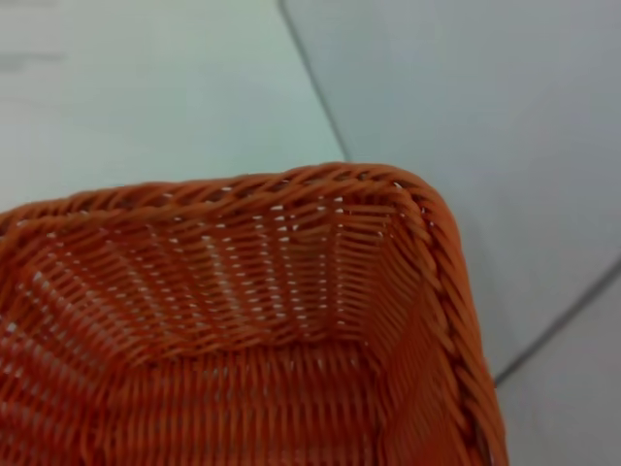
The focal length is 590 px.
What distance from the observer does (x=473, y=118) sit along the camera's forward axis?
11.38 inches

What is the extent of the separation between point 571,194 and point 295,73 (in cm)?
28.3

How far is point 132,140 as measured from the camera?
1.244ft

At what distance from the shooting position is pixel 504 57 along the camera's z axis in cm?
27.0

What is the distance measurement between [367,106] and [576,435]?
0.790 ft

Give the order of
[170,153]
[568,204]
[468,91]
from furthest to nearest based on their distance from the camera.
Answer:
[170,153], [468,91], [568,204]

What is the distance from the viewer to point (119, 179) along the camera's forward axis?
0.36 meters

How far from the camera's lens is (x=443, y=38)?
30.7 cm

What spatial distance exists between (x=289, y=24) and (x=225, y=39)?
64mm

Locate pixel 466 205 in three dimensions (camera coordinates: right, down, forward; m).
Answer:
(0.076, -0.015, 0.299)

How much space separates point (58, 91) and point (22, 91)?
2.1 centimetres

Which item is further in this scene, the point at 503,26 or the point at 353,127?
the point at 353,127

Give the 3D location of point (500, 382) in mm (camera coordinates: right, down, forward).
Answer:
(88, 71, 284)

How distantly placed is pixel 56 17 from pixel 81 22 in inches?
0.68

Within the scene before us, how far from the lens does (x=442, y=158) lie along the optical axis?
1.033 ft

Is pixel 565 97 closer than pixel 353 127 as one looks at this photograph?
Yes

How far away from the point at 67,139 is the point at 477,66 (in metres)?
0.25

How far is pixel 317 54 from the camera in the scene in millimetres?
470

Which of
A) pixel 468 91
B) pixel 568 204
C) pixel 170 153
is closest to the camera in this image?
pixel 568 204

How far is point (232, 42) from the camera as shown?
0.47 metres

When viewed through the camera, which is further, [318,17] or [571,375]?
[318,17]

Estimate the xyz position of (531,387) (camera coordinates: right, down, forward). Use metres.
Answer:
(0.095, 0.068, 0.263)

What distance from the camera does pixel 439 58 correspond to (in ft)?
1.02
